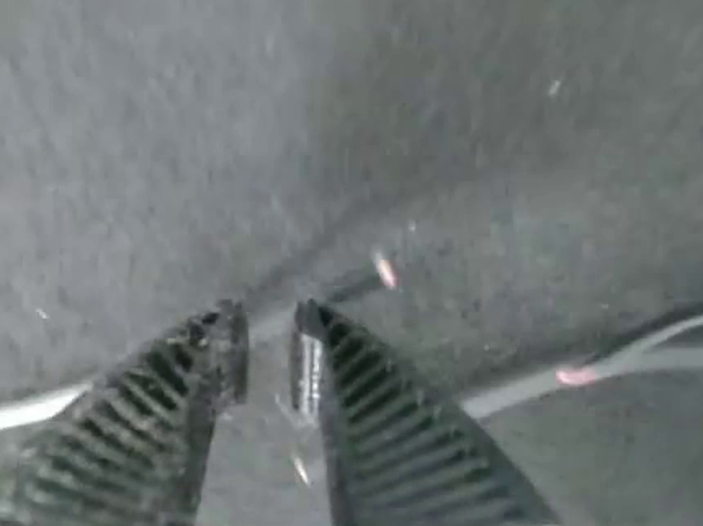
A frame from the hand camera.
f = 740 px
further back: the point at column 662, row 66 or the point at column 129, row 405:
the point at column 662, row 66
the point at column 523, row 487 depth value:
4 in
the point at column 334, row 93 observed depth:
5 in
the point at column 334, row 93 ↔ the point at column 662, row 66 distance:
2 in
more distant: the point at column 268, row 384 or the point at column 326, row 384:
the point at column 268, row 384
the point at column 492, row 428 camera distance:
6 in
the point at column 523, row 487 ↔ the point at column 129, row 405 distance:
2 in
